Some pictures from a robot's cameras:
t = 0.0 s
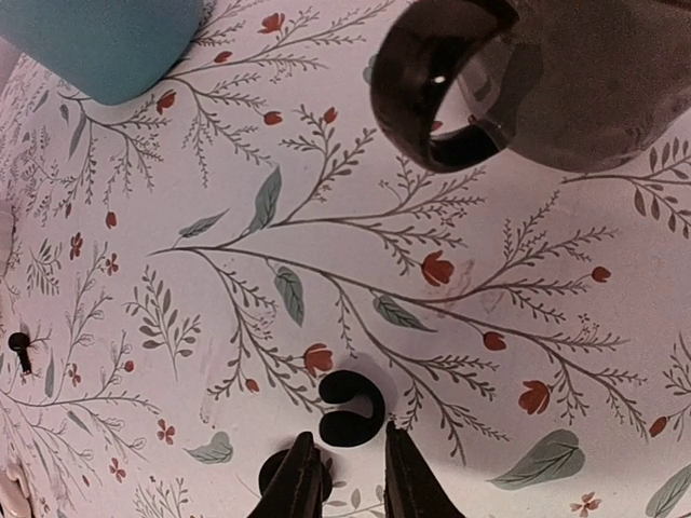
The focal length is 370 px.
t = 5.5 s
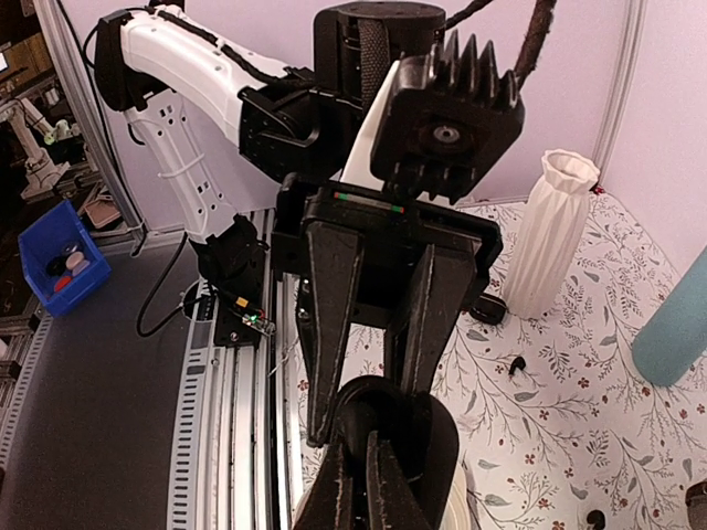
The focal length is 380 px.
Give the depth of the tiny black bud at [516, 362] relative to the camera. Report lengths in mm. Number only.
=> 457
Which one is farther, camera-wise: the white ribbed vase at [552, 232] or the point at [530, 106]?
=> point at [530, 106]
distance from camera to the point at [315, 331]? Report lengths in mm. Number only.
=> 129
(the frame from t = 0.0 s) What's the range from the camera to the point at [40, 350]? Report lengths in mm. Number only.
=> 187
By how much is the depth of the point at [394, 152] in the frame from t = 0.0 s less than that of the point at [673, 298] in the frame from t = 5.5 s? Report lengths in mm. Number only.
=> 221
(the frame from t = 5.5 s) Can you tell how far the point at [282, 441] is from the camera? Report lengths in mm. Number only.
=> 418
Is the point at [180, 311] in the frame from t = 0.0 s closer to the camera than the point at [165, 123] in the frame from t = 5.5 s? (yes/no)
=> yes
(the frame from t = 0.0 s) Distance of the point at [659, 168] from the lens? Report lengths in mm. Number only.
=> 102
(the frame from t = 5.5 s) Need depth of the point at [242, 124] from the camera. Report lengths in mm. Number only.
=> 245
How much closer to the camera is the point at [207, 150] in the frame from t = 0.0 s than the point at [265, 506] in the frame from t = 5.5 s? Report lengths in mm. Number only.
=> 195
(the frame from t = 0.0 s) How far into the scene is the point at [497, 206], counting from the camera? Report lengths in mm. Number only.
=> 120
